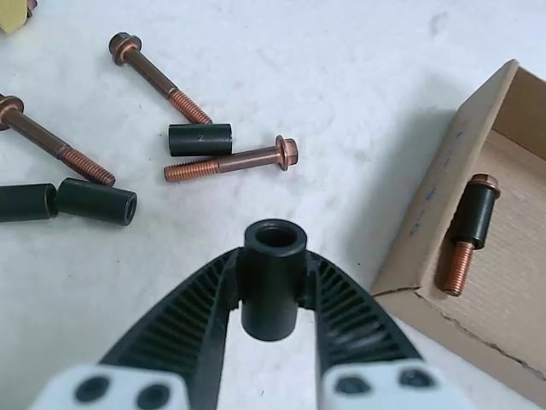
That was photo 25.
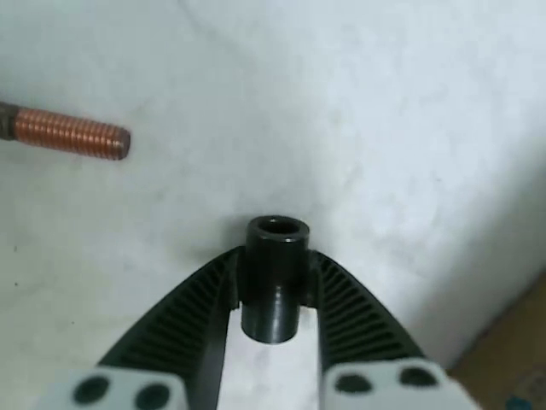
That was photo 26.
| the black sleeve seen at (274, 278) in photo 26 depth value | 4.6 inches |
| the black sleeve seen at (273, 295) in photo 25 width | 0.8 inches |
